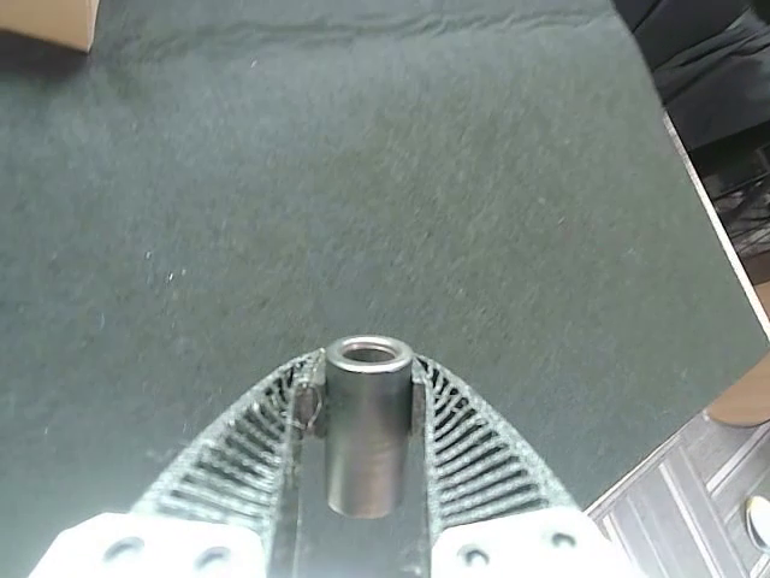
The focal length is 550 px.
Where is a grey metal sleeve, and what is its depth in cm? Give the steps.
Pixel: (367, 429)
Edge pixels: (361, 518), (370, 336)
Size in pixels = sqrt((370 - 361)^2 + (518 - 336)^2) = 182 px
Real size ≈ 4.3 cm
Depth = focal length * real size / size in pixels = 550 * 4.3 / 182 = 13.0 cm
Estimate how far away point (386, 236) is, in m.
0.30
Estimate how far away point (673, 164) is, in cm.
47.5
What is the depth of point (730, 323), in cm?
44.8
